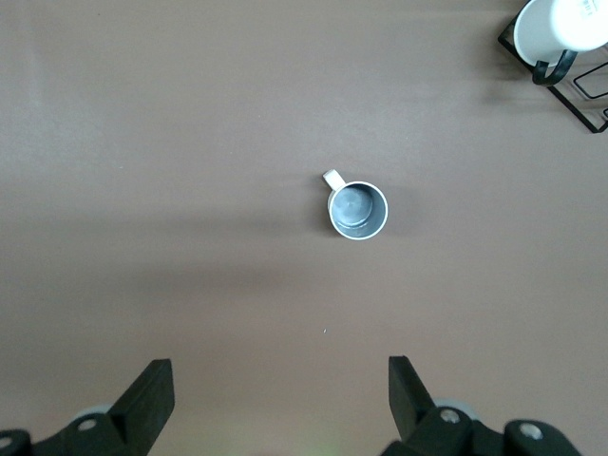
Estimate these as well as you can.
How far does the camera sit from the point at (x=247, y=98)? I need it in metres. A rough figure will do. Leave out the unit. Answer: 0.59
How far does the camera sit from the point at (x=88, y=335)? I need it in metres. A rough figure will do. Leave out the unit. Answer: 0.66
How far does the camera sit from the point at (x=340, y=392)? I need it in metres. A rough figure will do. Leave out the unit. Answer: 0.67
